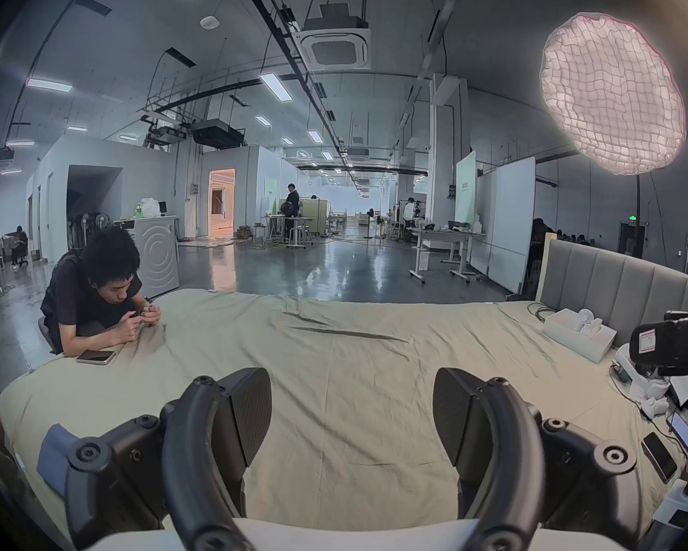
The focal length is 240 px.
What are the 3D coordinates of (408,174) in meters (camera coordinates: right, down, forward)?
(1.989, -3.127, 6.667)

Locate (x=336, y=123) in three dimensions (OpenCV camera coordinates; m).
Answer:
(-0.294, -4.983, 6.650)

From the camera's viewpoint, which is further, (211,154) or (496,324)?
(211,154)

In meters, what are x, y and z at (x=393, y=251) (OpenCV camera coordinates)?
(1.156, -0.556, 5.399)

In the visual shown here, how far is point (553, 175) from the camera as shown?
5.064m

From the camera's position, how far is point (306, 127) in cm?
642.6

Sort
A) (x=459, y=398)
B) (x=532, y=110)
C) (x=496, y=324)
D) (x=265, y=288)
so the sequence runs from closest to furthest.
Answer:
(x=459, y=398) → (x=496, y=324) → (x=265, y=288) → (x=532, y=110)

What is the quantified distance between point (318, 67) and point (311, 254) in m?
3.548

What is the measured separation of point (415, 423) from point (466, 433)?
15.44 inches

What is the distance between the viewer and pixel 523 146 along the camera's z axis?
16.588 feet

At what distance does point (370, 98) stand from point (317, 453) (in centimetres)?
775.7

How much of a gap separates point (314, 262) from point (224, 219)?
465.7 cm

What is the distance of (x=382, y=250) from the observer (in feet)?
17.585

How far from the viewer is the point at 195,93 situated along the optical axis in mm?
3945

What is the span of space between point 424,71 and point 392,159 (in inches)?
129.14

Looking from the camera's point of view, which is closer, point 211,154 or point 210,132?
point 210,132

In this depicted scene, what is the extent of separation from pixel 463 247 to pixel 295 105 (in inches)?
239.19

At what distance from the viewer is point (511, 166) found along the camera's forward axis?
2473 mm

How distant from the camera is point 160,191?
17.840 ft

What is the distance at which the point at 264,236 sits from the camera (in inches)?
246.47

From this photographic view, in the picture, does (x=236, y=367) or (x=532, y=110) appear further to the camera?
(x=532, y=110)

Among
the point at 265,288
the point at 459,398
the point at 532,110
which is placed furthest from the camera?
the point at 532,110

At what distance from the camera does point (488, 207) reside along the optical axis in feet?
10.884
